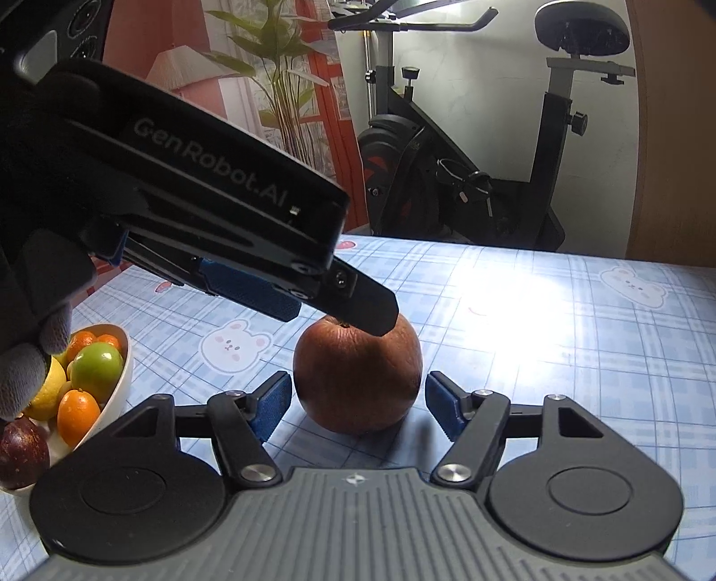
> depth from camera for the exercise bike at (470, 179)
625 mm.
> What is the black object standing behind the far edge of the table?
An exercise bike
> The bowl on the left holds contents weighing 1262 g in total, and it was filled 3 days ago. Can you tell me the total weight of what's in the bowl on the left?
1262 g
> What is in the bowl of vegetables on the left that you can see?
It holds fruit, not vegetables
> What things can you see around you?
A round reddish-brown fruit, a bowl of fruit, a checked tablecloth, an exercise bike, a leafy plant
